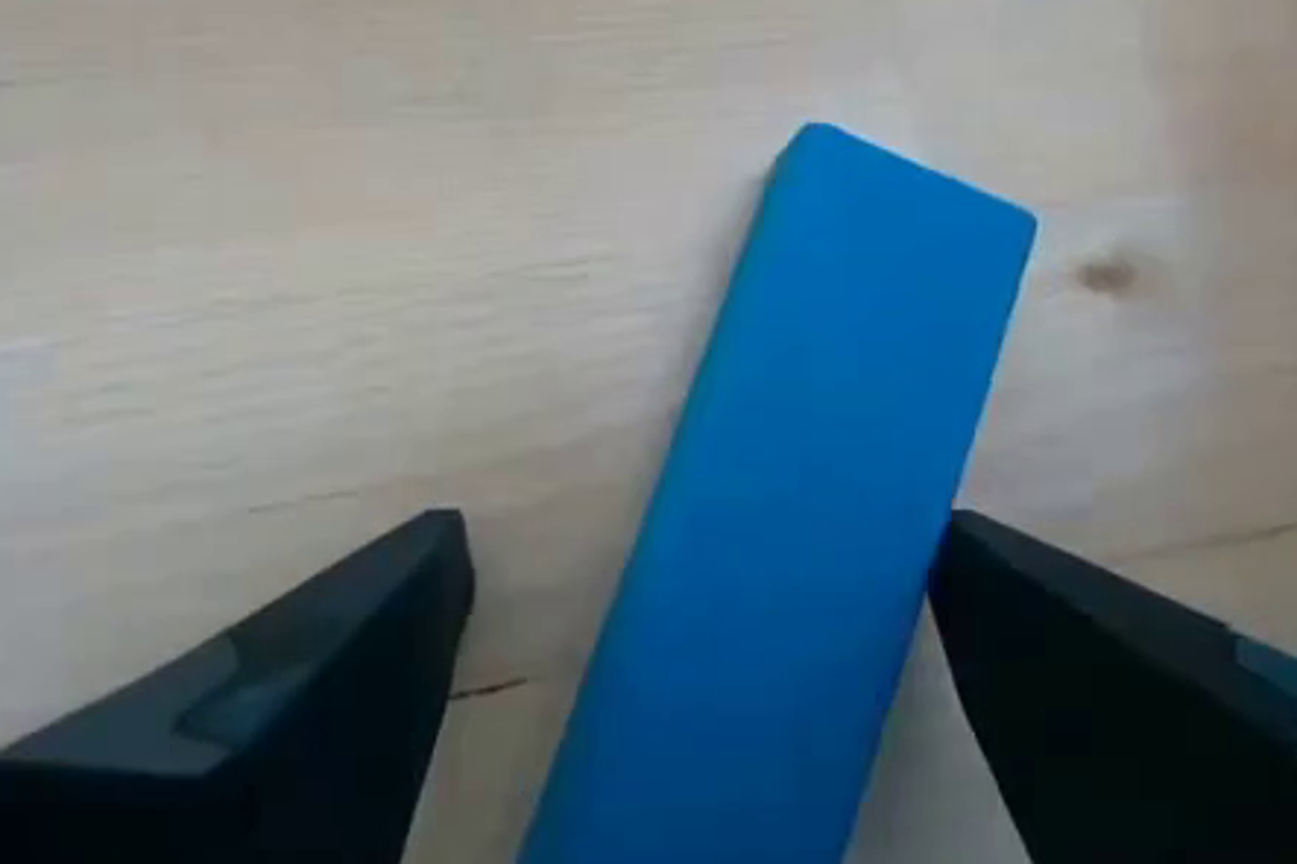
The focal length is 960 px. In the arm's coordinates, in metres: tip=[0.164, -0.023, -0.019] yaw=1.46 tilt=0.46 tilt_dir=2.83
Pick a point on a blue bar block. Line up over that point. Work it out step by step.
Blue bar block: pixel (815, 496)
Spot straight below the gripper: (719, 556)
Offset right in the image ≈ 0.008 m
Offset up in the image ≈ 0.007 m
Image right, in the arm's axes = (cos(yaw), sin(yaw)) = (cos(1.46), sin(1.46)) = (0.111, 0.994)
Image up, in the arm's axes = (-sin(yaw), cos(yaw)) = (-0.994, 0.111)
Move = offset right * image right + offset up * image up = 0.008 * (0.111, 0.994) + 0.007 * (-0.994, 0.111) = (-0.006, 0.009) m
Target = tip + move = (0.164, -0.023) + (-0.006, 0.009) = (0.158, -0.014) m
Distance to move = sqrt((-0.006)^2 + 0.009^2) = 0.011 m
Lined up before the move (within 0.02 m)? 0.011 < 0.02, so yes
